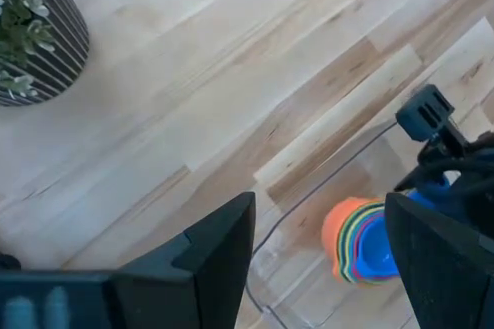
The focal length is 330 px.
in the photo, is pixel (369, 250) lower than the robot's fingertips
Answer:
yes
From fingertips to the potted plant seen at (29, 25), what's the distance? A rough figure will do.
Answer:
~19 cm
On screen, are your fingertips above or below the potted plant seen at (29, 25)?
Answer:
below
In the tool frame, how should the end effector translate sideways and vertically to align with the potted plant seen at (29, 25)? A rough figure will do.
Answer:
16 cm left; 6 cm up
